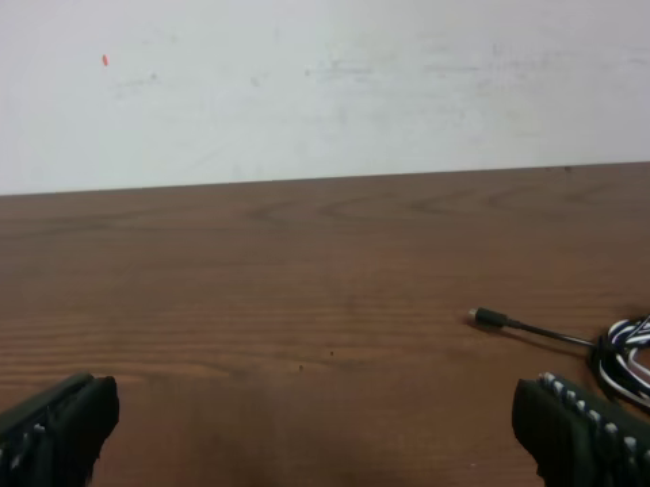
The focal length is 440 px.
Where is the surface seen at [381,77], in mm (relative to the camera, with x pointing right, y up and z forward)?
(71, 209, 555)

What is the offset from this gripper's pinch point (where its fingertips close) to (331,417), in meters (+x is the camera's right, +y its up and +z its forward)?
(0.006, -0.078, 0.186)

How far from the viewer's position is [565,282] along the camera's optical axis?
1.315 feet

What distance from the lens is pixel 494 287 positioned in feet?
1.298

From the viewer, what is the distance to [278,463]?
25.4 cm

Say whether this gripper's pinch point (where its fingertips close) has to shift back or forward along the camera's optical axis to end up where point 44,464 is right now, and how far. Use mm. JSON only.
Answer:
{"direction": "back", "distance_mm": 19}

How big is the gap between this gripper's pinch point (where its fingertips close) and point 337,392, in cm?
21.4

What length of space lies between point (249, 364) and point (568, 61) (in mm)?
543

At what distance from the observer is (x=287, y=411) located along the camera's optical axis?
0.934 ft

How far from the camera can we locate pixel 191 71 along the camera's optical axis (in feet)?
1.759

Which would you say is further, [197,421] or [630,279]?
[630,279]

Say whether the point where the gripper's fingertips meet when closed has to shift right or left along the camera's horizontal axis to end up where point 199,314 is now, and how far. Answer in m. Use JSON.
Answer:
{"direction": "left", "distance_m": 0.103}

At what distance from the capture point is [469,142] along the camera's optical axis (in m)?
0.604

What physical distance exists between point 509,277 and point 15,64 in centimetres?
60.8

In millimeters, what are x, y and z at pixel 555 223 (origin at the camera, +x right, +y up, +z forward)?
(257, 22, 492)

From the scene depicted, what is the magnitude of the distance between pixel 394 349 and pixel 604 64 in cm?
49.8

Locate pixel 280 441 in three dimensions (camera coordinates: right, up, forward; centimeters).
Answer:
(-2.7, -12.1, 26.6)

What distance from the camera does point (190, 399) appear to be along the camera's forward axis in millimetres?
294

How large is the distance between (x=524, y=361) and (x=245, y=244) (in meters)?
0.283

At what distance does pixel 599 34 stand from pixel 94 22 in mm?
613

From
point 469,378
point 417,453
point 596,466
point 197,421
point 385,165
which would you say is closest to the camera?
point 596,466

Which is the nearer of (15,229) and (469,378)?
(469,378)

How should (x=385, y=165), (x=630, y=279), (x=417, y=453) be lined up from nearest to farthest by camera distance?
(x=417, y=453) < (x=630, y=279) < (x=385, y=165)

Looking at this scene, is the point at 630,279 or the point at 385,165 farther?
the point at 385,165

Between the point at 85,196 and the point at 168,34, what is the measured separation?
0.237 metres

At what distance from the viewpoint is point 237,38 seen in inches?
20.58

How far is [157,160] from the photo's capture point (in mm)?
586
